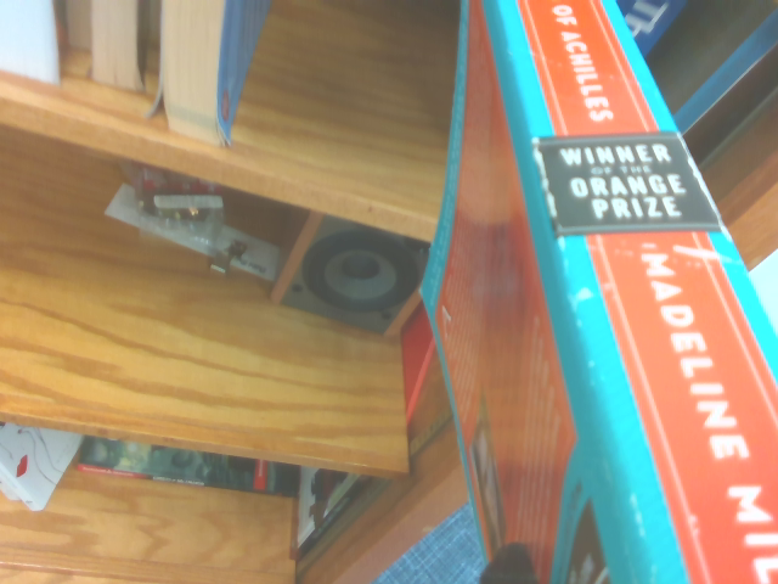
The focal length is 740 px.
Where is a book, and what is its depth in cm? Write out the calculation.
Pixel: (103, 456)
Edges: (81, 453), (298, 482)
Size in pixels = √((298 − 81)² + (482 − 453)²) = 219 px
Physical size ≈ 27.5 cm
Depth = focal length × physical size / size in pixels = 740 × 27.5 / 219 = 92.9 cm
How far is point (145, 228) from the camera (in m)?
0.788
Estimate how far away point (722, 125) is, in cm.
43.0
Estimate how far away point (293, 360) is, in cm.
76.7
